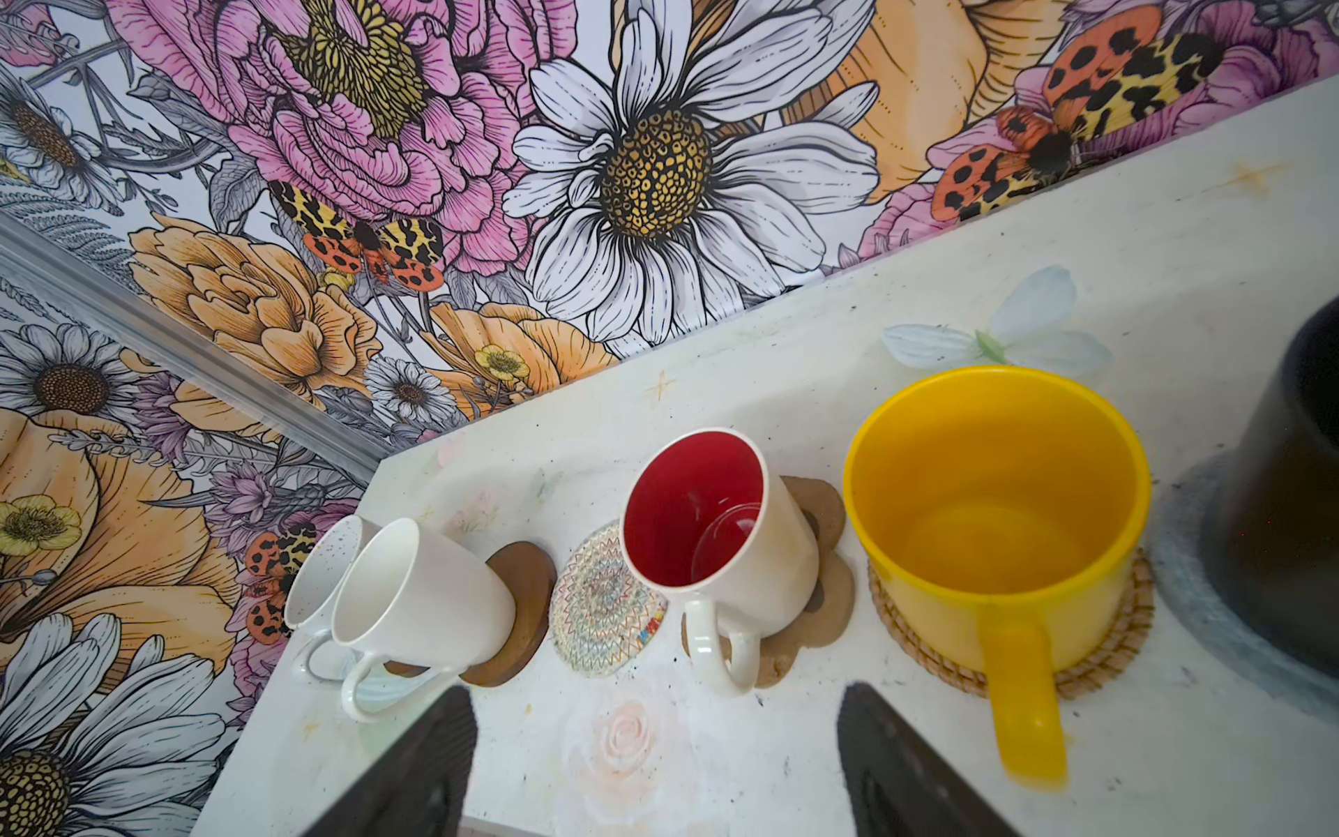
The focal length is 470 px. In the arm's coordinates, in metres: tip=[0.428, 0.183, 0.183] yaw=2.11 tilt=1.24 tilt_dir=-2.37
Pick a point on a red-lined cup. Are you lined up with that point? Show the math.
Red-lined cup: pixel (718, 536)
Where the gripper would land if lowered vertically: (864, 794)
Offset right in the picture ~ -0.049 m
Offset up in the picture ~ 0.125 m
Picture right, in the arm's axes = (cos(yaw), sin(yaw)) = (cos(2.11), sin(2.11)) = (-0.513, 0.858)
Picture up, in the arm's axes = (-sin(yaw), cos(yaw)) = (-0.858, -0.513)
Move = offset right * picture right + offset up * picture up = -0.049 * (-0.513, 0.858) + 0.125 * (-0.858, -0.513) = (-0.082, -0.106) m
Target = tip + move = (0.428, 0.183) + (-0.082, -0.106) = (0.346, 0.077) m
Length of the move = sqrt((-0.082)**2 + (-0.106)**2) = 0.134 m
Lined up (within 0.02 m)? 0.134 >= 0.02, so no
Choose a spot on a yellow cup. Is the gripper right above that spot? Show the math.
Yellow cup: pixel (997, 469)
Where the gripper would land if lowered vertically: (864, 794)
Offset right in the picture ~ 0.095 m
Offset up in the picture ~ 0.098 m
Picture right, in the arm's axes = (cos(yaw), sin(yaw)) = (cos(2.11), sin(2.11)) = (-0.513, 0.858)
Picture up, in the arm's axes = (-sin(yaw), cos(yaw)) = (-0.858, -0.513)
Move = offset right * picture right + offset up * picture up = 0.095 * (-0.513, 0.858) + 0.098 * (-0.858, -0.513) = (-0.133, 0.031) m
Target = tip + move = (0.428, 0.183) + (-0.133, 0.031) = (0.295, 0.214) m
Length of the move = sqrt((-0.133)**2 + 0.031**2) = 0.137 m
Lined up (within 0.02 m)? 0.137 >= 0.02, so no
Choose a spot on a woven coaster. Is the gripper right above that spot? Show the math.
Woven coaster: pixel (607, 614)
Where the gripper would land if lowered vertically: (864, 794)
Offset right in the picture ~ -0.145 m
Offset up in the picture ~ 0.104 m
Picture right, in the arm's axes = (cos(yaw), sin(yaw)) = (cos(2.11), sin(2.11)) = (-0.513, 0.858)
Picture up, in the arm's axes = (-sin(yaw), cos(yaw)) = (-0.858, -0.513)
Move = offset right * picture right + offset up * picture up = -0.145 * (-0.513, 0.858) + 0.104 * (-0.858, -0.513) = (-0.015, -0.178) m
Target = tip + move = (0.428, 0.183) + (-0.015, -0.178) = (0.413, 0.005) m
Length of the move = sqrt((-0.015)**2 + (-0.178)**2) = 0.179 m
Lined up (within 0.02 m)? 0.179 >= 0.02, so no
